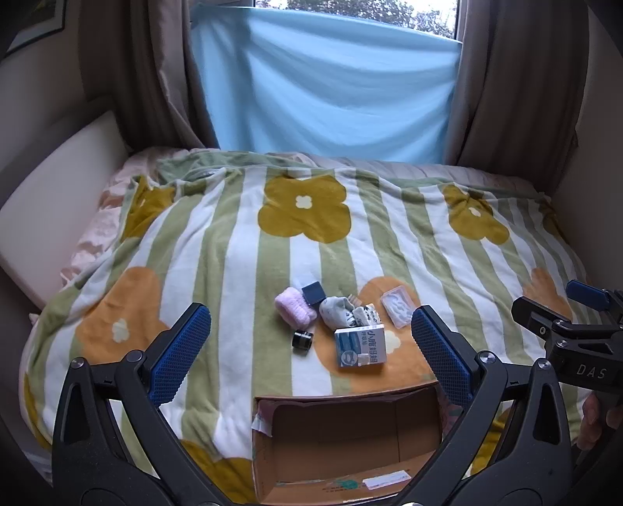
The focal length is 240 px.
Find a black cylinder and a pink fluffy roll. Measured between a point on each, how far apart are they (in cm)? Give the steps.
Black cylinder: at (303, 339), depth ≈ 41.8 cm
Pink fluffy roll: at (295, 310), depth ≈ 44.9 cm
Offset across the image ≈ 5.3 cm
Depth offset = 44.9 - 41.8 = 3.1 cm
Straight-line distance = sqrt(offset across the image^2 + depth offset^2) = sqrt(5.3^2 + 3.1^2) = 6.1 cm
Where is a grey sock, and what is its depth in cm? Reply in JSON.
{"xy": [338, 311], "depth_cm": 44.0}
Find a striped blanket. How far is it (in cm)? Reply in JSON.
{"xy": [241, 241], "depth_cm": 57.0}
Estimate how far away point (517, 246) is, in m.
0.567
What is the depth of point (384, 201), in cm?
71.1
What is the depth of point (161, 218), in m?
0.595
